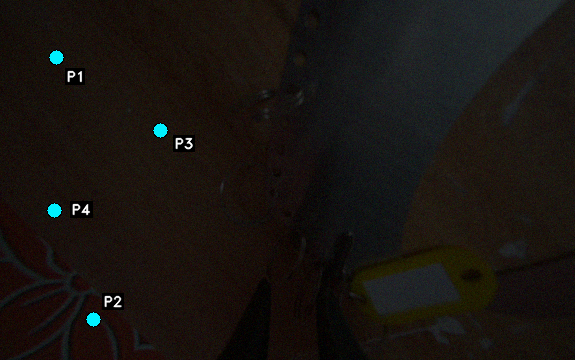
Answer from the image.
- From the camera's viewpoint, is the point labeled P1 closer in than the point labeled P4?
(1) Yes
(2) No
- (1)
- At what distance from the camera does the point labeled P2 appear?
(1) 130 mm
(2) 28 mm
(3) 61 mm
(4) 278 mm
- (4)
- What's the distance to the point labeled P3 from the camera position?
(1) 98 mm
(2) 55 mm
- (1)
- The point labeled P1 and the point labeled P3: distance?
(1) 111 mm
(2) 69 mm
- (2)
